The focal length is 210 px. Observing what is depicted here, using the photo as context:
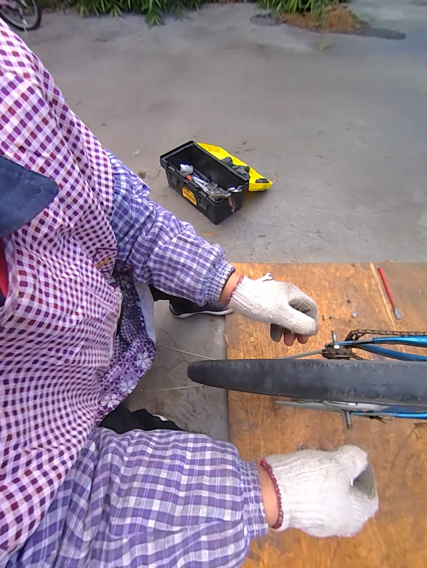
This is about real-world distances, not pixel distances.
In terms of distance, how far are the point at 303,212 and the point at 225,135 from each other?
30.46 inches

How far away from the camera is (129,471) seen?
0.726 feet

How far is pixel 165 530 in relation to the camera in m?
0.190

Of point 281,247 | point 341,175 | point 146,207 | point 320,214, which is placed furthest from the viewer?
point 341,175

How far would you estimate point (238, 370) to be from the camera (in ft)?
0.788

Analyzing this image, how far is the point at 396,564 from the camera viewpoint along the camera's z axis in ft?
1.847

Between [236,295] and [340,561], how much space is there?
0.821 m

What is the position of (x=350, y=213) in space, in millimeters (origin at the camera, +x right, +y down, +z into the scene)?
(735, -378, 1146)

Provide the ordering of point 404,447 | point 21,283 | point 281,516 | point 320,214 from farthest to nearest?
point 320,214, point 404,447, point 281,516, point 21,283

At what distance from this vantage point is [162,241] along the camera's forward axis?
0.335 meters

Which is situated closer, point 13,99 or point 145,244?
point 13,99

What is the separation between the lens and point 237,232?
1086mm

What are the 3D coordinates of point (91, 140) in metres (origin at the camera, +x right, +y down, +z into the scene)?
(-0.142, -0.167, 0.247)

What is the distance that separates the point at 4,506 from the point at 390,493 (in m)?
0.932

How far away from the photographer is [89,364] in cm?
23.5

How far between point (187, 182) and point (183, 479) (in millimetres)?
1052

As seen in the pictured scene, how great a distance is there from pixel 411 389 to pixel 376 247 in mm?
1147

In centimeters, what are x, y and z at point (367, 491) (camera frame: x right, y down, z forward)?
(18.3, 24.6, 25.2)

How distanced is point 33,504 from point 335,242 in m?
1.220

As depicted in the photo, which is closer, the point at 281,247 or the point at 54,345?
the point at 54,345

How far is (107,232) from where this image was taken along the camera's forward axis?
25.8cm

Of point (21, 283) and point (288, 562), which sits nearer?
point (21, 283)

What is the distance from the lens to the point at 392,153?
1345 millimetres
